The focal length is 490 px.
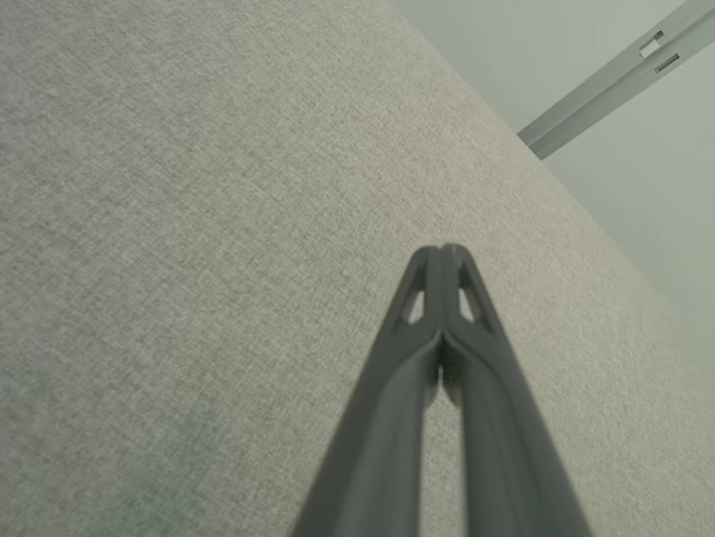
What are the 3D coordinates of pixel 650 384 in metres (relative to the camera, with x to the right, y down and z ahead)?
(0.212, 0.085, 0.328)

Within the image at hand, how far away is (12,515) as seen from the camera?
4.99 inches

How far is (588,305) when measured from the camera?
1.074 ft

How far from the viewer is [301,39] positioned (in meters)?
0.269

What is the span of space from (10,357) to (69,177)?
0.190 feet

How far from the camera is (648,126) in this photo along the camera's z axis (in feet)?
2.212

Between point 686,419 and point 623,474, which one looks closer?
point 623,474

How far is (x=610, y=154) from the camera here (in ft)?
2.376

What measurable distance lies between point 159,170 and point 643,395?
12.75 inches

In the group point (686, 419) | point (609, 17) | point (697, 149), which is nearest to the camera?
point (686, 419)

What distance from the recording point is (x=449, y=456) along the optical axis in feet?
0.654

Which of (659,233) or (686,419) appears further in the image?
(659,233)

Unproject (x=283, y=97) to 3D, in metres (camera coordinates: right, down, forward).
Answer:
(-0.034, -0.083, 0.235)

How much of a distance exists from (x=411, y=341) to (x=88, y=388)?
107mm

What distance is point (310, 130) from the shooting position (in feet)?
0.774

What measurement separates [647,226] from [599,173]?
0.136 m

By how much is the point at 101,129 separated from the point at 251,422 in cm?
11.2

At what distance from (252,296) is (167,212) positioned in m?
0.041

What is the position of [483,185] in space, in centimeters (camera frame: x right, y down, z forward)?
(8.5, -5.7, 31.3)

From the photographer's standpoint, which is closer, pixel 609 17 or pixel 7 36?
pixel 7 36

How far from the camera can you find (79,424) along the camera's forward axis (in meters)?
0.140

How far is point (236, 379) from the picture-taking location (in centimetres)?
16.7

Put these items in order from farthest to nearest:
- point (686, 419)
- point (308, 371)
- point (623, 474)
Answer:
point (686, 419) → point (623, 474) → point (308, 371)
